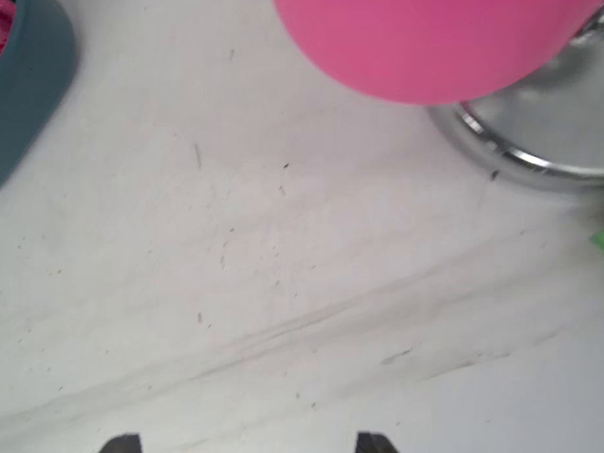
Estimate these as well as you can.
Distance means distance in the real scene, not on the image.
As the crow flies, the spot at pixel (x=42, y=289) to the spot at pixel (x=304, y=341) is 15.7 centimetres.
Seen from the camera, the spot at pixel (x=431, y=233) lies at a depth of 23.6 centimetres.
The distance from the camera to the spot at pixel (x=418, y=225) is 23.6 centimetres.
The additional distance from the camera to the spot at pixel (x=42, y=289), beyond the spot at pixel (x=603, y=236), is 3.7 centimetres.
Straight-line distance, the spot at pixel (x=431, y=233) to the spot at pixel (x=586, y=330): 8.2 centimetres.
